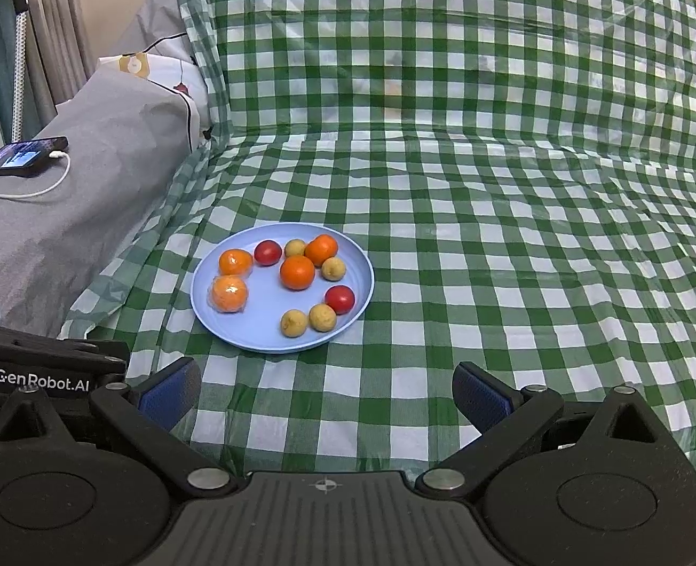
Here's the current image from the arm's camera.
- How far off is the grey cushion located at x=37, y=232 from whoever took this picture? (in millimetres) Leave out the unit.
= 326
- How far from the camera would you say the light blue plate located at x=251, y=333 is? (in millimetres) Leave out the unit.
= 390
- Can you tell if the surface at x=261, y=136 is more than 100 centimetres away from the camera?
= no
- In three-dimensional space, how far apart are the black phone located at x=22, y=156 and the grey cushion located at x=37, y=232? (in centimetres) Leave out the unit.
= 12.9
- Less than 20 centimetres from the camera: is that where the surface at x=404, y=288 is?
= no
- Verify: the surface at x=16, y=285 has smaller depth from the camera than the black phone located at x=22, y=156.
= yes
